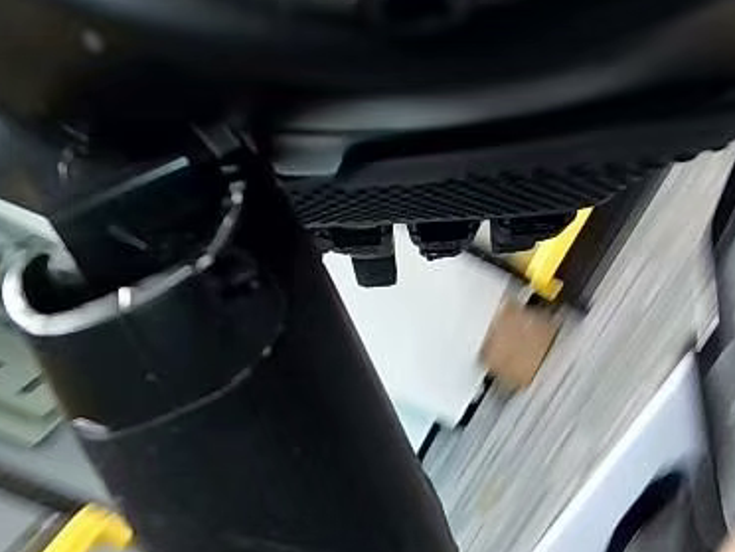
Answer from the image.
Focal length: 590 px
What is the distance between the camera and point [230, 32]?
4.9cm

What is the distance between the camera and point [265, 527]?
5.8cm

What is the distance between the camera and point [417, 183]?
7.0cm

What is the distance between the camera and point [188, 501]?
5.7cm

